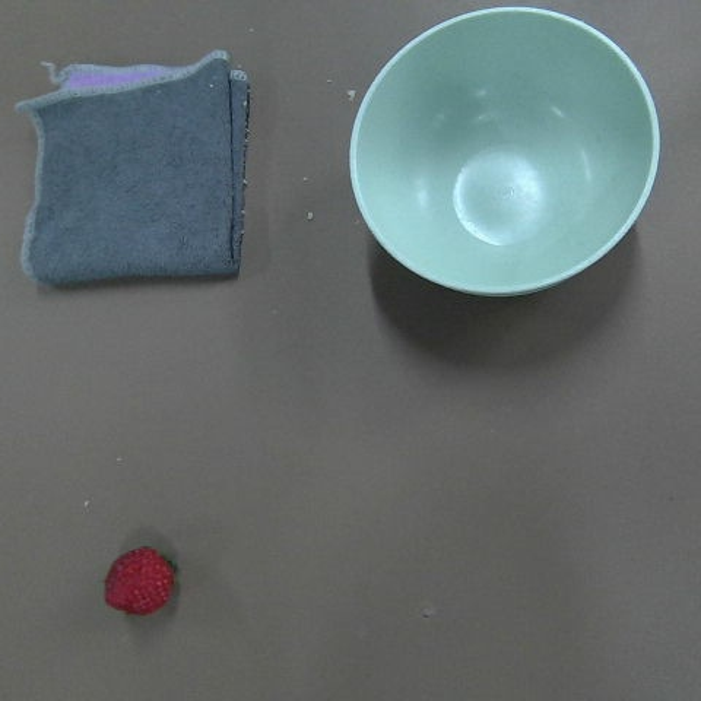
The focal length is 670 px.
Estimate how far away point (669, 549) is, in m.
0.31
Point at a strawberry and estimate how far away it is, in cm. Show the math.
Position in the image: (142, 580)
Edges: (104, 581), (175, 581)
Size in the image = 175 - 104 = 71 px
Physical size ≈ 3.2 cm
Distance from the camera = focal length × physical size / size in the image = 670 × 3.2 / 71 = 30.2 cm
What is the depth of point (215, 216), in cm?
36.2
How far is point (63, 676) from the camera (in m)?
0.34
